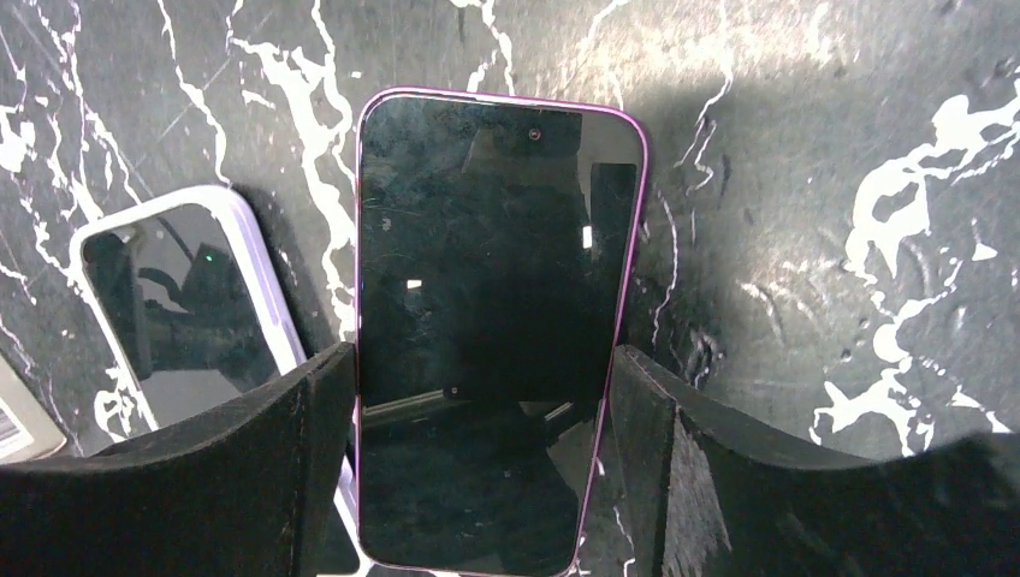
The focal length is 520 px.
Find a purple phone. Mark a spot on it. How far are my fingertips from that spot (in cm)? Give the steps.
Where the fingertips would meet: at (483, 355), depth ≈ 14.9 cm
Purple phone: at (500, 179), depth ≈ 12.9 cm
Forward = object depth − fingertip depth = 12.9 − 14.9 = -2.0 cm
Right of the fingertips ≈ 0.5 cm
Down from the fingertips ≈ -4.6 cm
Total distance = √(forward² + right² + down²) = √((-2.0)² + 0.5² + (-4.6)²) = 5.0 cm
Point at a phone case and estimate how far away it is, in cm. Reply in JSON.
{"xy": [402, 90], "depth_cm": 12.4}
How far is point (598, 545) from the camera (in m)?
0.175
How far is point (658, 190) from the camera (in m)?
0.136
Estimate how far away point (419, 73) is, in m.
0.143
